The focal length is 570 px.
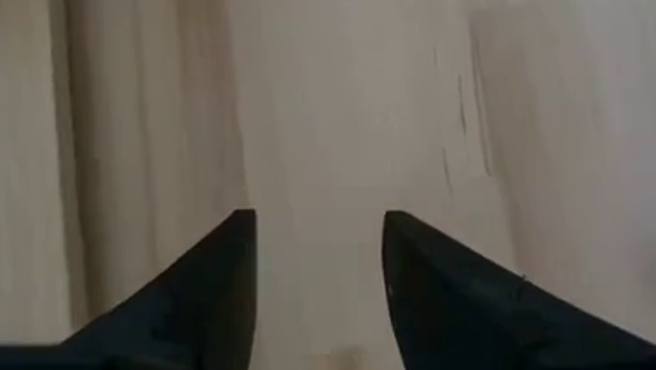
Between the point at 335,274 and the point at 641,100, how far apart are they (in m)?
0.15

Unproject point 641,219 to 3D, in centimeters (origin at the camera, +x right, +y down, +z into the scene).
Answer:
(12.5, 1.3, 23.9)

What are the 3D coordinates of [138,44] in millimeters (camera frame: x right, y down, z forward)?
(-98, -73, 280)

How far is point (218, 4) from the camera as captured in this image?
274 millimetres

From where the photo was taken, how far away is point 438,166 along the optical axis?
0.25 m

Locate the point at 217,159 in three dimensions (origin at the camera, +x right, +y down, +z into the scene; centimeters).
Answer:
(-5.4, -1.2, 27.1)

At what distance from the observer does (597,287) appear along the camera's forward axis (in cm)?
24.1

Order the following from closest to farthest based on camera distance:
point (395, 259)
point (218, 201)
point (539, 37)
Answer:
point (395, 259) → point (539, 37) → point (218, 201)

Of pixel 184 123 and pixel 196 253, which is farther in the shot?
pixel 184 123

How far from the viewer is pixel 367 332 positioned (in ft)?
0.84

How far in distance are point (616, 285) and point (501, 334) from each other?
19.9 cm

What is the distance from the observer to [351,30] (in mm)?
262

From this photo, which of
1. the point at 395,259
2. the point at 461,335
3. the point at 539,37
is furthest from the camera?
the point at 539,37

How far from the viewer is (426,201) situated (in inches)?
9.99

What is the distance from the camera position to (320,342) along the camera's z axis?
26.0 centimetres

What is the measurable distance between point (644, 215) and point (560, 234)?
33 millimetres

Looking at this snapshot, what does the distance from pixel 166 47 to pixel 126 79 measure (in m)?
0.03

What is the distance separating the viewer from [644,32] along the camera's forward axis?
0.24 m

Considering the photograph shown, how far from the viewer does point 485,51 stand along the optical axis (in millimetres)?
252

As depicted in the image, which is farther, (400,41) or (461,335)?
(400,41)

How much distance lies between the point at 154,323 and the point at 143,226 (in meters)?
0.23

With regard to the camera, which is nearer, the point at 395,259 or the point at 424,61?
the point at 395,259

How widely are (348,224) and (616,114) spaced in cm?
12.1
